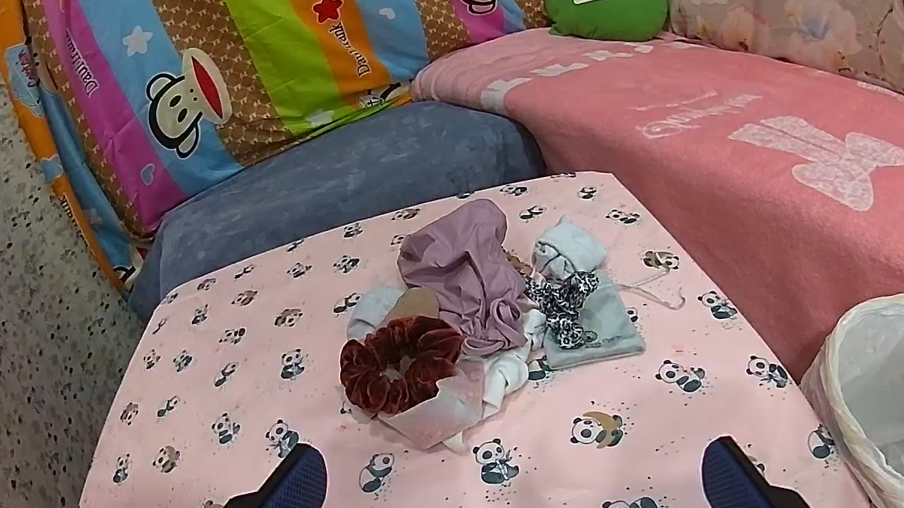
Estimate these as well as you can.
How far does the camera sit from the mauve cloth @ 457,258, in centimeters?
35.4 cm from the camera.
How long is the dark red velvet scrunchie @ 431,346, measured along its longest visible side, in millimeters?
Around 89 mm long.
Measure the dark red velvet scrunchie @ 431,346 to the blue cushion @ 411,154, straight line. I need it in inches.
I'd say 22.0 in.
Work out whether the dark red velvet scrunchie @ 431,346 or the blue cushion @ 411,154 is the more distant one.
Probably the blue cushion.
